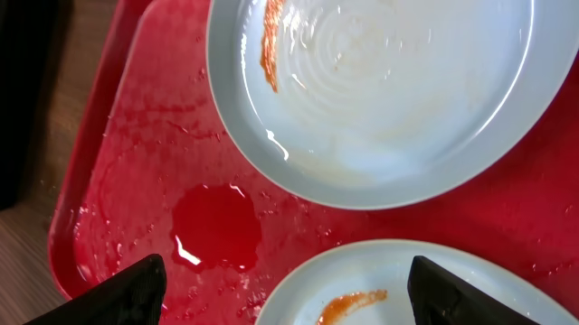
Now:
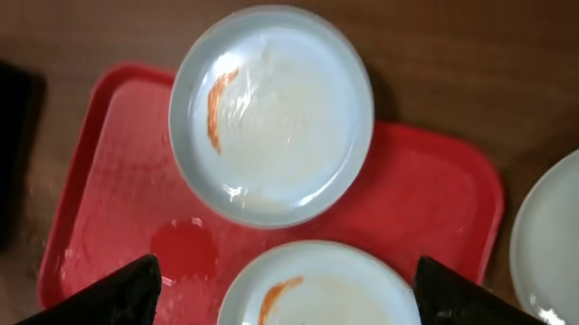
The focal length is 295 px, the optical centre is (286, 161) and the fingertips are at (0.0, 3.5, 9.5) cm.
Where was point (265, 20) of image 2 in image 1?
out of view
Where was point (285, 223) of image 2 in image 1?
[366, 207]
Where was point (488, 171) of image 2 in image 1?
out of view
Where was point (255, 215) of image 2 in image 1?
[320, 188]
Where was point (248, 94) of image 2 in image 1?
out of view
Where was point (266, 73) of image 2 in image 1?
out of view
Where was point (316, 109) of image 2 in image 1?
[445, 18]
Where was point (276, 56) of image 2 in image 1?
out of view
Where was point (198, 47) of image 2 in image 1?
out of view
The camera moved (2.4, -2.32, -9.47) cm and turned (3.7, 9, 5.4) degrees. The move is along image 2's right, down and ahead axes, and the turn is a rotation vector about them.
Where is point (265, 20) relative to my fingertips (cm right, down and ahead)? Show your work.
In image 1: out of view, so can't triangulate
Estimated depth ≈ 25.6 cm
Right of the camera ≈ -1.9 cm
Down from the camera ≈ -12.4 cm
From the fingertips = (right, down, depth) - fingertips = (-1.9, -12.4, 25.6) - (0.0, 3.5, 9.5) = (-1.9, -15.9, 16.1) cm
Is that point where the fingertips would close? no
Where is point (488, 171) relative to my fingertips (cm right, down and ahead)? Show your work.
In image 1: out of view, so can't triangulate
Estimated depth ≈ 22.8 cm
Right of the camera ≈ 15.8 cm
Down from the camera ≈ 0.8 cm
From the fingertips = (right, down, depth) - fingertips = (15.8, 0.8, 22.8) - (0.0, 3.5, 9.5) = (15.8, -2.7, 13.3) cm
Is that point where the fingertips would close? no
